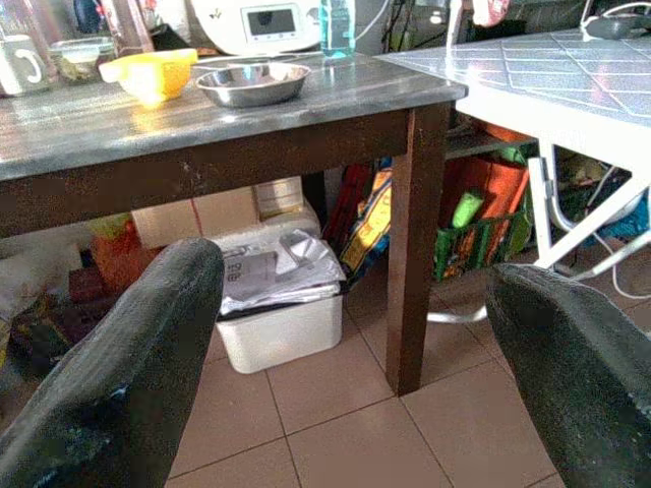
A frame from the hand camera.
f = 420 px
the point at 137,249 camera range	105 cm
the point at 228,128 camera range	48 cm
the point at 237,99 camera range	52 cm
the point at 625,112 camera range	41 cm
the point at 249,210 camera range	108 cm
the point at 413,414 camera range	94 cm
